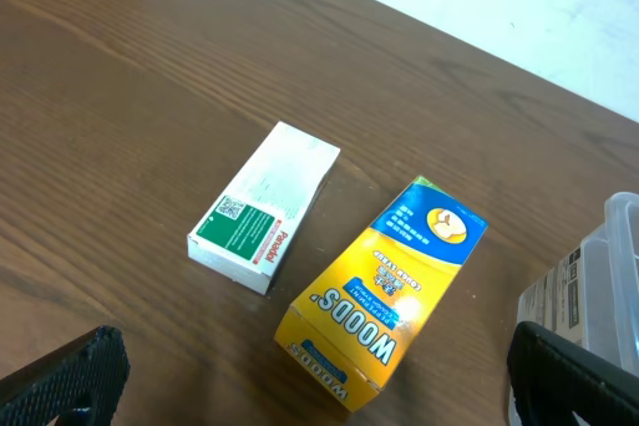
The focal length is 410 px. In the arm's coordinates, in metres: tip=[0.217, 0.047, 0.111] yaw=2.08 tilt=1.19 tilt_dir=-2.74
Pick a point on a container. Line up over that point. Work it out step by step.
Container: pixel (617, 299)
Going straight down, the gripper lands: below the picture
Gap right in the picture ≈ 0.149 m
Gap up in the picture ≈ 0.048 m
Picture right, in the arm's axes = (cos(yaw), sin(yaw)) = (cos(2.08), sin(2.08)) = (-0.487, 0.873)
Picture up, in the arm's axes = (-sin(yaw), cos(yaw)) = (-0.873, -0.487)
Move = gap right · picture right + gap up · picture up = 0.149 · (-0.487, 0.873) + 0.048 · (-0.873, -0.487) = (-0.114, 0.107) m
Target = tip + move = (0.217, 0.047) + (-0.114, 0.107) = (0.103, 0.154) m
Distance to move = √((-0.114)² + 0.107²) = 0.156 m
Already lined up (within 0.02 m)? 0.156 ≥ 0.02, so no
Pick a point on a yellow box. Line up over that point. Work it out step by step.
Yellow box: pixel (356, 318)
Going straight down, the gripper lands: below the picture
Gap right in the picture ≈ 0.049 m
Gap up in the picture ≈ 0.051 m
Picture right, in the arm's axes = (cos(yaw), sin(yaw)) = (cos(2.08), sin(2.08)) = (-0.487, 0.873)
Picture up, in the arm's axes = (-sin(yaw), cos(yaw)) = (-0.873, -0.487)
Move = gap right · picture right + gap up · picture up = 0.049 · (-0.487, 0.873) + 0.051 · (-0.873, -0.487) = (-0.068, 0.018) m
Target = tip + move = (0.217, 0.047) + (-0.068, 0.018) = (0.149, 0.065) m
Distance to move = √((-0.068)² + 0.018²) = 0.070 m
Already lined up (within 0.02 m)? 0.070 ≥ 0.02, so no
